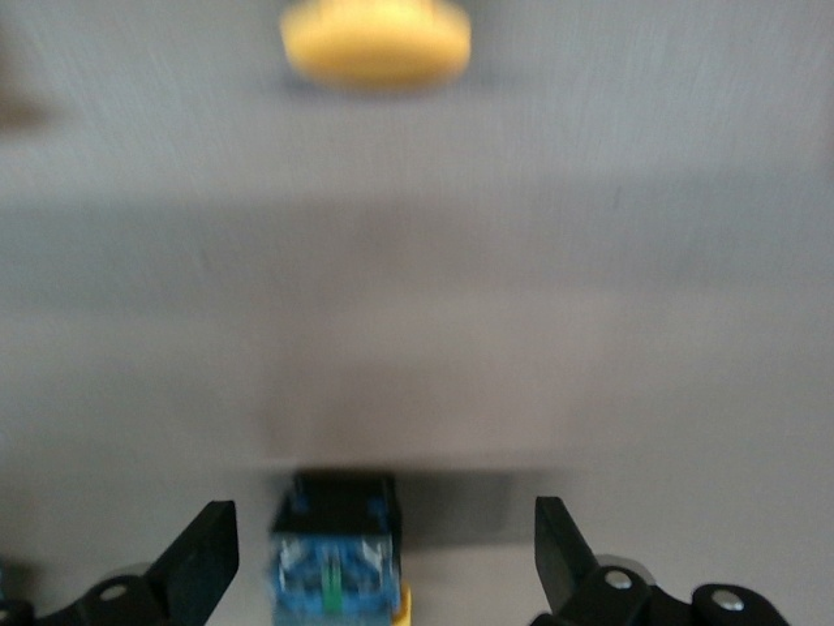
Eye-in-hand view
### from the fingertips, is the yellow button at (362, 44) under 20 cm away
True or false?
true

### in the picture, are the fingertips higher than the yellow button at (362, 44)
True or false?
false

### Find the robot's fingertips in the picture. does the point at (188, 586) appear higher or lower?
lower

